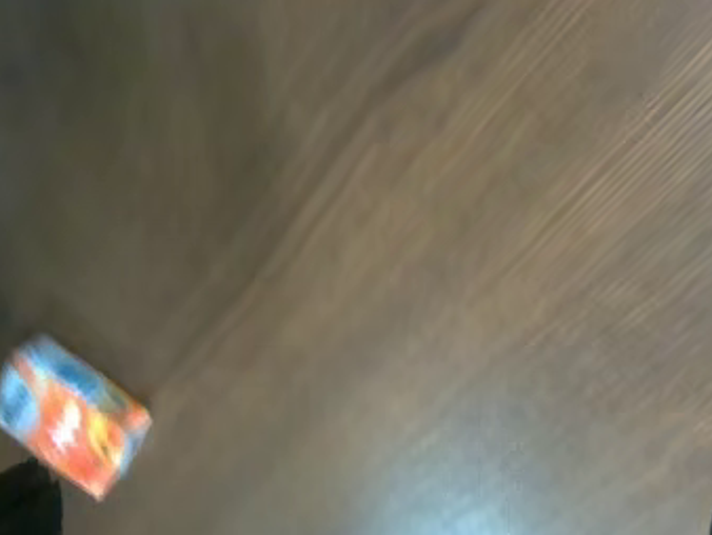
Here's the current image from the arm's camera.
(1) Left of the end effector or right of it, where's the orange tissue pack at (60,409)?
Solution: left
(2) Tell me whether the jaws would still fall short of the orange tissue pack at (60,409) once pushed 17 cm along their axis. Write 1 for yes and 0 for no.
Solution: 1
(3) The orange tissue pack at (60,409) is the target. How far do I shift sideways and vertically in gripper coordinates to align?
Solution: 18.0 cm left, then 16.4 cm down
